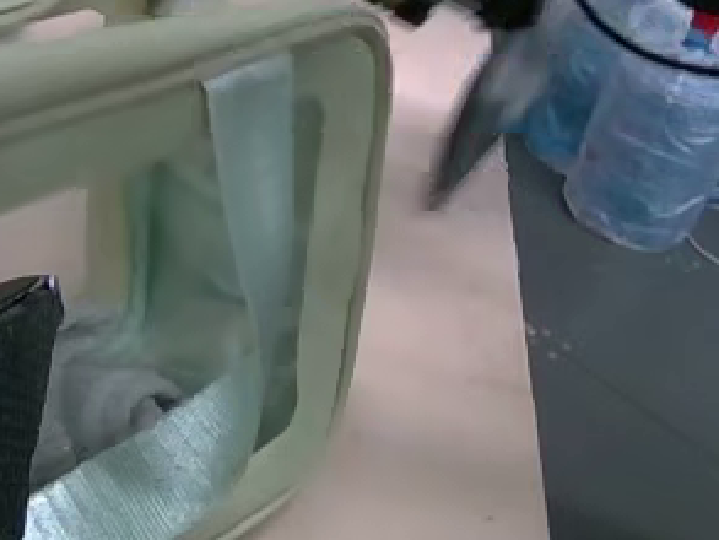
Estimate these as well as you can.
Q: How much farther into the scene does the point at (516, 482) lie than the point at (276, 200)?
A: 8.8 centimeters
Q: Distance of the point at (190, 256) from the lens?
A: 25.9 centimeters
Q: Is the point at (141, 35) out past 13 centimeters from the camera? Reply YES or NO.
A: YES
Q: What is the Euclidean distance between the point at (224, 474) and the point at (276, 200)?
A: 8.0 centimeters
